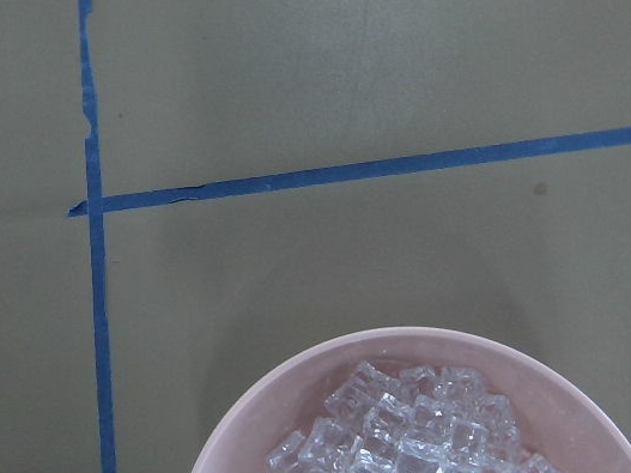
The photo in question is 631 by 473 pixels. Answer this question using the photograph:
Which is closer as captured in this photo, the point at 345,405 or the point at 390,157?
the point at 345,405

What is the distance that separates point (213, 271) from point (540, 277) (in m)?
0.196

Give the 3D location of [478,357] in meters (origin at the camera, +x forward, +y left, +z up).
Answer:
(0.248, -0.073, -0.054)

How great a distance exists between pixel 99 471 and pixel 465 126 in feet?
1.014

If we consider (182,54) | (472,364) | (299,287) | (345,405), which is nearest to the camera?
(472,364)

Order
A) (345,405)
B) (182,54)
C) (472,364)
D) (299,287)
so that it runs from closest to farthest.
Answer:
(472,364) → (345,405) → (299,287) → (182,54)

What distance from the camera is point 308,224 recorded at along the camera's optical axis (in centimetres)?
34.4

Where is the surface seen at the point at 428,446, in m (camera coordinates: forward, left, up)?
(0.275, -0.056, -0.105)

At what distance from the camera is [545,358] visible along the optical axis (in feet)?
1.052

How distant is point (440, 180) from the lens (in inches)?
13.37

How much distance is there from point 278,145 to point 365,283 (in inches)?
4.05

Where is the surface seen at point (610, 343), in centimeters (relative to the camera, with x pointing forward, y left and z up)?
(31.8, -16.8, -6.1)

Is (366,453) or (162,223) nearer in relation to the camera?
(366,453)

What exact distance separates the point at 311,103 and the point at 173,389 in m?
0.199

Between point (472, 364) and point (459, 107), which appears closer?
point (472, 364)

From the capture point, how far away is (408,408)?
283 mm

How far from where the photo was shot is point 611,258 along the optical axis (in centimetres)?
32.5

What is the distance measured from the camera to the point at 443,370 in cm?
28.4

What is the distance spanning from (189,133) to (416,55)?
0.497 ft

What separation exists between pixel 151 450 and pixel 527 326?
23.8 cm

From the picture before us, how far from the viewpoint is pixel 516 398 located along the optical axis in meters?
0.272

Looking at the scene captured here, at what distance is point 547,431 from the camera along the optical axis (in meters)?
0.270

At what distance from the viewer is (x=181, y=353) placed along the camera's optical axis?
1.117 ft
